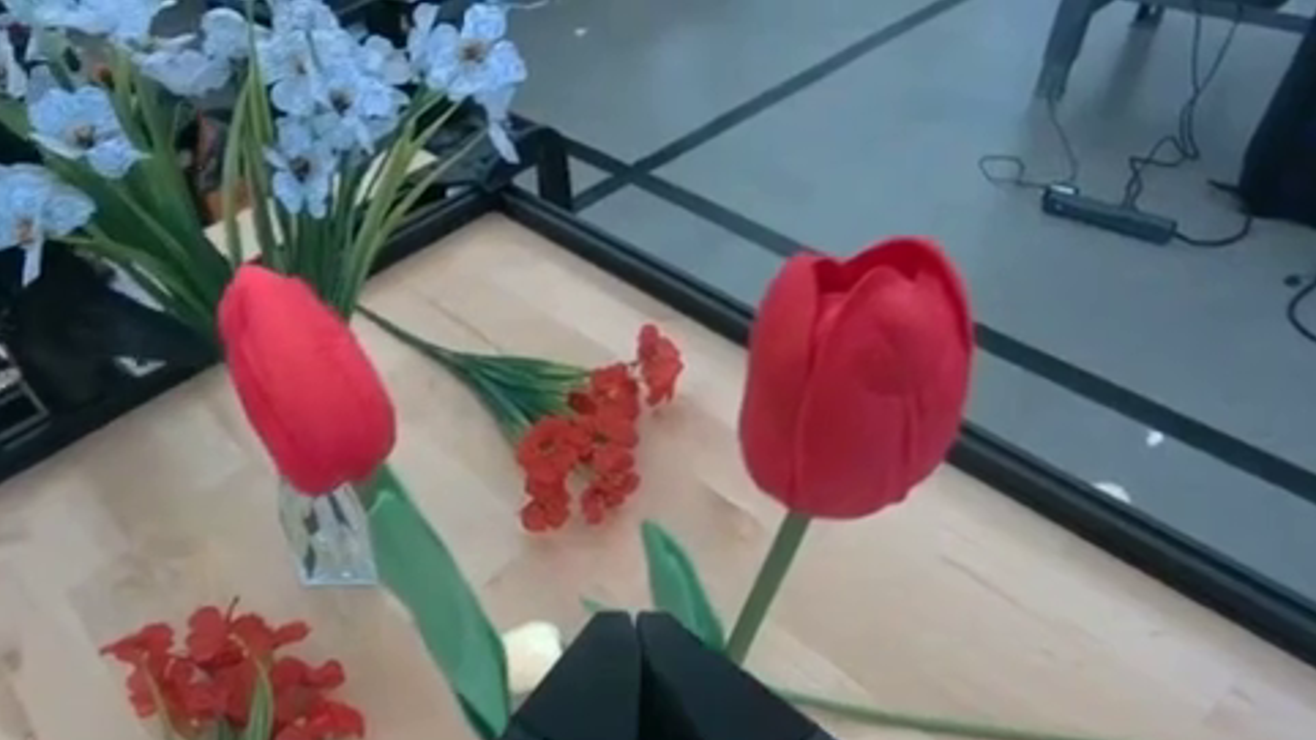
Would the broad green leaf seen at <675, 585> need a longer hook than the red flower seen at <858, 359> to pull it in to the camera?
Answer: Yes.
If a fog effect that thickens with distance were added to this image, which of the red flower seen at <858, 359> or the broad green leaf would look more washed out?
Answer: The broad green leaf.
